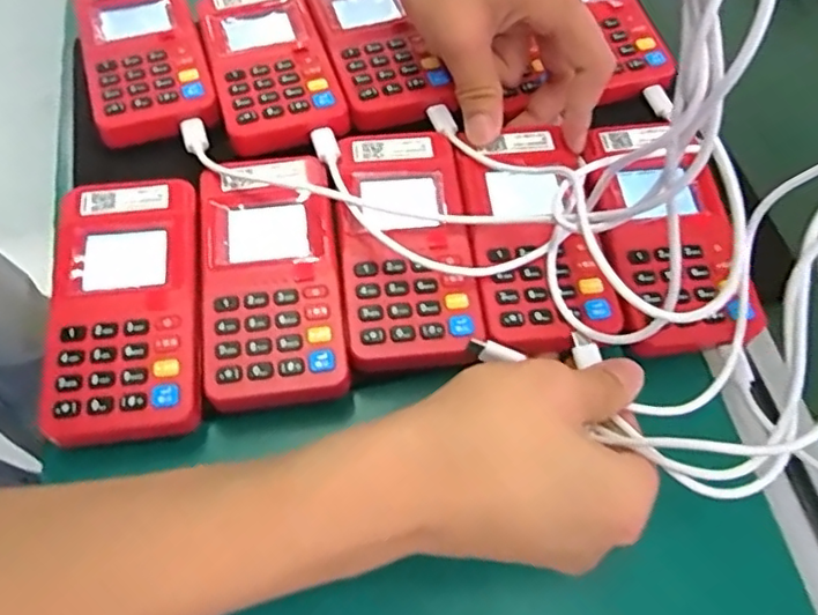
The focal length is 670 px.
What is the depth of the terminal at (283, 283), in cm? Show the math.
Opposite edges: (252, 162), (280, 406)
Real size: about 11.2 cm
Apparent size = sqrt((280 - 252)^2 + (406 - 162)^2) = 246 px
Distance = focal length * real size / apparent size = 670 * 11.2 / 246 = 30.5 cm
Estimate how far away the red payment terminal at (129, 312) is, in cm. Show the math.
Opposite edges: (117, 182), (124, 442)
Real size: about 11.4 cm
Apparent size = sqrt((124 - 117)^2 + (442 - 182)^2) = 260 px
Distance = focal length * real size / apparent size = 670 * 11.4 / 260 = 29.4 cm
